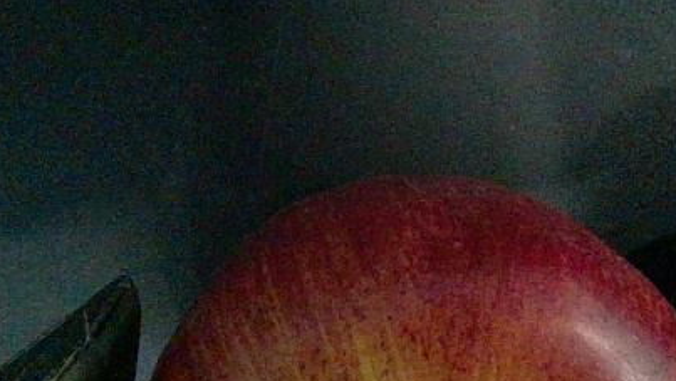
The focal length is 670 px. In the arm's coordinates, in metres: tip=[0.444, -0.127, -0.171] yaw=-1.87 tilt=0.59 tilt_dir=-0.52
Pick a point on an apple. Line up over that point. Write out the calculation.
Apple: pixel (423, 366)
Going straight down, the gripper lands at: (411, 305)
Offset right in the picture: about -0.006 m
Offset up in the picture: about -0.002 m
Picture right, in the arm's axes = (cos(yaw), sin(yaw)) = (cos(-1.87), sin(-1.87)) = (-0.295, -0.956)
Picture up, in the arm's axes = (-sin(yaw), cos(yaw)) = (0.956, -0.295)
Move = offset right * picture right + offset up * picture up = -0.006 * (-0.295, -0.956) + (-0.002) * (0.956, -0.295) = (0.000, 0.006) m
Goal = tip + move = (0.444, -0.127) + (0.000, 0.006) = (0.444, -0.121) m
Length of the move = sqrt(0.000^2 + 0.006^2) = 0.006 m
Lined up before the move (within 0.02 m)? 0.006 < 0.02, so yes
